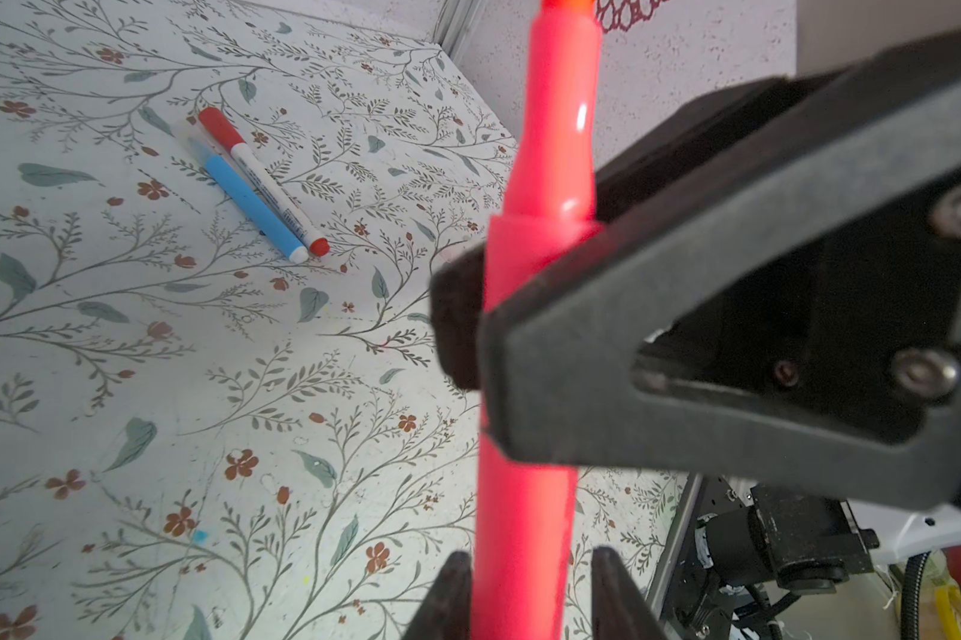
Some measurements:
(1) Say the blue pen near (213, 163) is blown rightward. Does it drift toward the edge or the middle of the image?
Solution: the middle
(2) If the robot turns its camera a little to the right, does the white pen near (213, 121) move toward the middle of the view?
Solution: no
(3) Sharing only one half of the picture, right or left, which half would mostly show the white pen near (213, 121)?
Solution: left
